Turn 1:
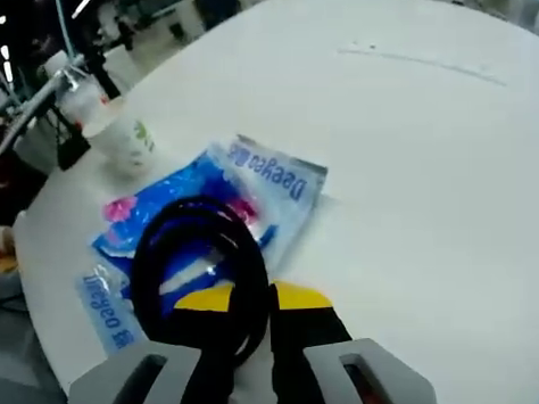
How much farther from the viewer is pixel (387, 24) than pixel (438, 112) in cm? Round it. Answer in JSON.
{"result_cm": 16}
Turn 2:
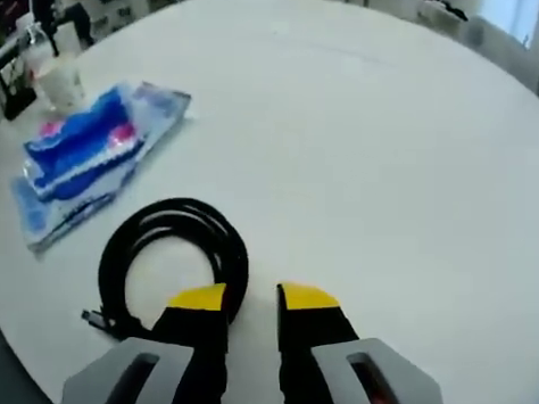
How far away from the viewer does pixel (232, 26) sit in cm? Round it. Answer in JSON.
{"result_cm": 41}
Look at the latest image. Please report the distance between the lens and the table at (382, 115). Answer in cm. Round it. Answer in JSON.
{"result_cm": 24}
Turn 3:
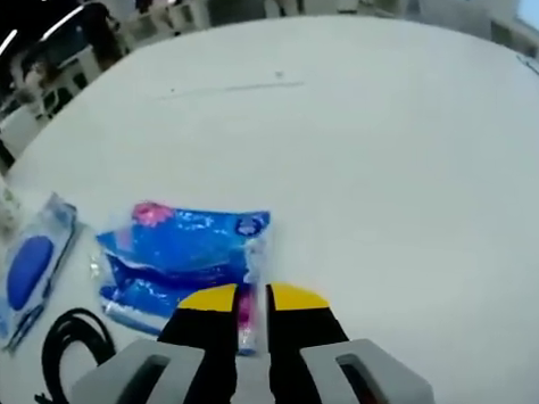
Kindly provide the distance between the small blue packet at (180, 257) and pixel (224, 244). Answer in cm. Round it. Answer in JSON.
{"result_cm": 3}
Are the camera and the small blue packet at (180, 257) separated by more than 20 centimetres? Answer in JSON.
{"result": false}
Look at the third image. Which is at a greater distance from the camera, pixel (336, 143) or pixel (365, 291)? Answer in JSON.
{"result": "pixel (336, 143)"}
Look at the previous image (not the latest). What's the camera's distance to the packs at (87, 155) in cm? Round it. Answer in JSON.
{"result_cm": 17}
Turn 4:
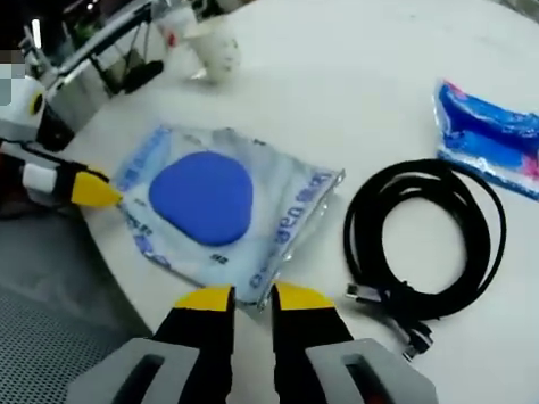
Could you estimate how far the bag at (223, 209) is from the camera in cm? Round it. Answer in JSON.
{"result_cm": 17}
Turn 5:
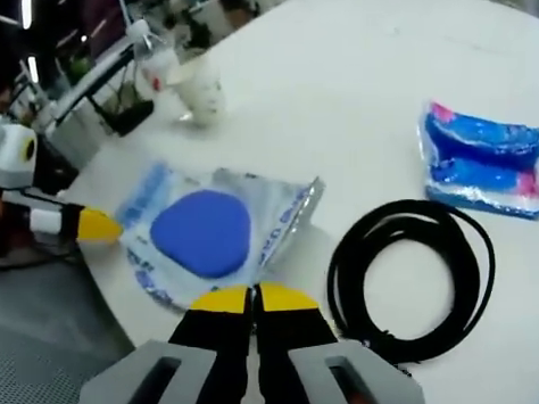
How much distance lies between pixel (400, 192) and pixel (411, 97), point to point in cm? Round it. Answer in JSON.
{"result_cm": 13}
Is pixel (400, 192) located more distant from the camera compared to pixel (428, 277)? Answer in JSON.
{"result": true}
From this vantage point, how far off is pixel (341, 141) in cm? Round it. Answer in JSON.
{"result_cm": 22}
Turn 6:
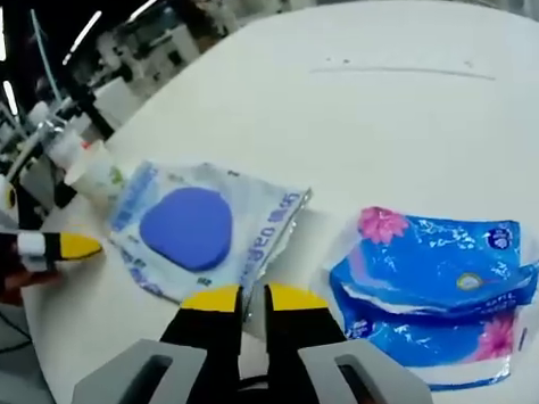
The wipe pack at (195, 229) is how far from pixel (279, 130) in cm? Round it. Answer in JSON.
{"result_cm": 14}
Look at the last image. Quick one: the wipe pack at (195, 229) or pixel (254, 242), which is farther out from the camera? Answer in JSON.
{"result": "wipe pack at (195, 229)"}
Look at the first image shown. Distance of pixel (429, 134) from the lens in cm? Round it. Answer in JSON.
{"result_cm": 18}
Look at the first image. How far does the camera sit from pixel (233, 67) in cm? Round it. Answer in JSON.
{"result_cm": 36}
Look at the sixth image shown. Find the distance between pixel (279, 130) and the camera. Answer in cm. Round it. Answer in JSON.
{"result_cm": 25}
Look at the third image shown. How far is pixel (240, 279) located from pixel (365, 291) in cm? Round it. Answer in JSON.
{"result_cm": 8}
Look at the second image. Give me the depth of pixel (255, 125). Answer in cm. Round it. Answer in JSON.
{"result_cm": 22}
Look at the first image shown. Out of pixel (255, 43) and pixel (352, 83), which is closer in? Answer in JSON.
{"result": "pixel (352, 83)"}
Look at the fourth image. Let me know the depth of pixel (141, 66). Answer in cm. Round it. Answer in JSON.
{"result_cm": 39}
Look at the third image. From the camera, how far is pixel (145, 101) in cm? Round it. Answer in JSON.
{"result_cm": 38}
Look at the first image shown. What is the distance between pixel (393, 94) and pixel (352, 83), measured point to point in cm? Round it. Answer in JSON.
{"result_cm": 5}
